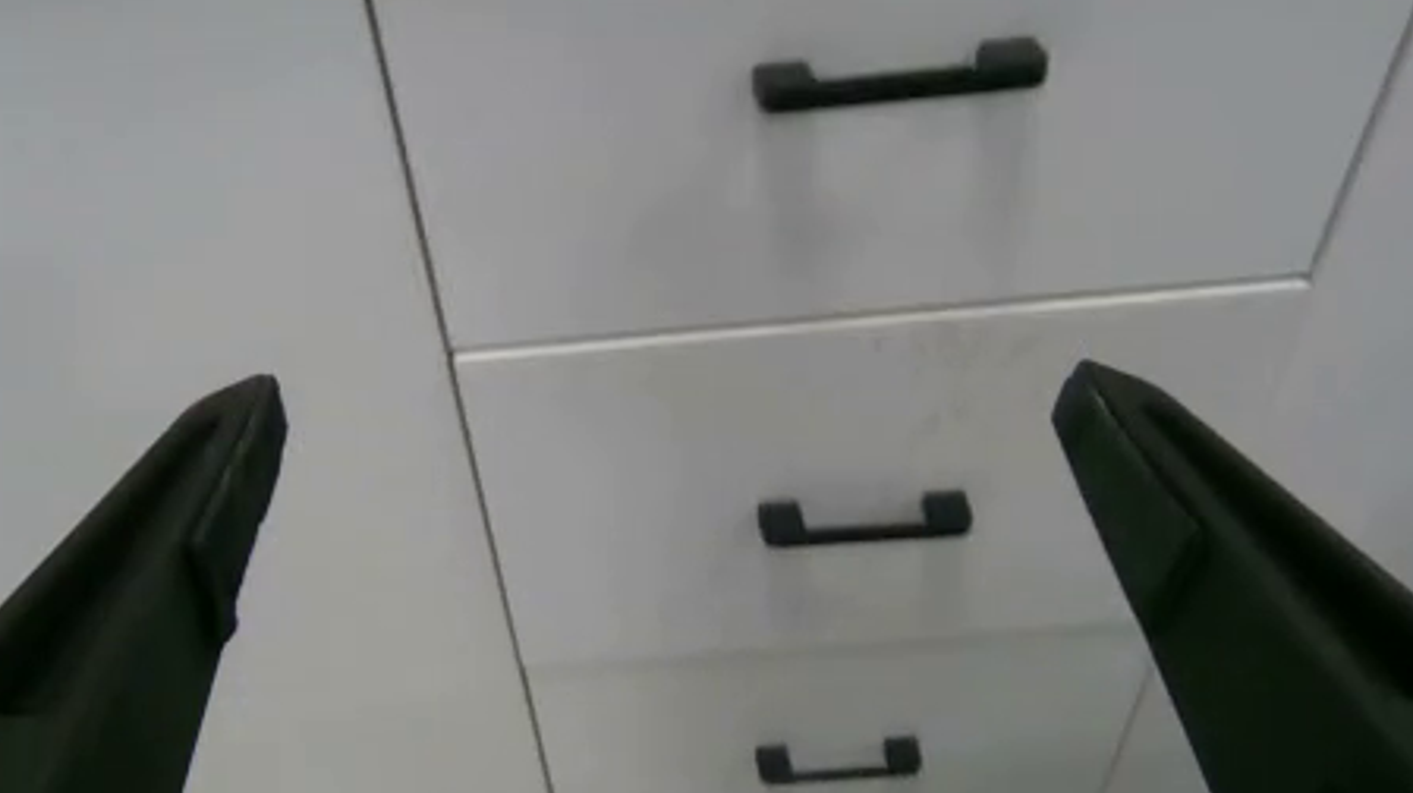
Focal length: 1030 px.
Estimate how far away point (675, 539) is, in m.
0.527
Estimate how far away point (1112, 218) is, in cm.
41.2
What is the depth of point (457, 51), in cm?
36.4
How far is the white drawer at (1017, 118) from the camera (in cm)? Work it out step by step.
True size ≈ 36.4 cm
Edge pixels: (404, 118), (1364, 118)
Size in pixels = 1364 - 404 = 960 px
Distance from the camera = focal length × true size / size in pixels = 1030 × 36.4 / 960 = 39.1 cm
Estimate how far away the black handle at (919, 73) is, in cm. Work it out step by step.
True size ≈ 10.5 cm
Edge pixels: (753, 90), (1047, 60)
Size in pixels = √((1047 - 753)² + (90 - 60)²) = 296 px
Distance from the camera = focal length × true size / size in pixels = 1030 × 10.5 / 296 = 36.5 cm
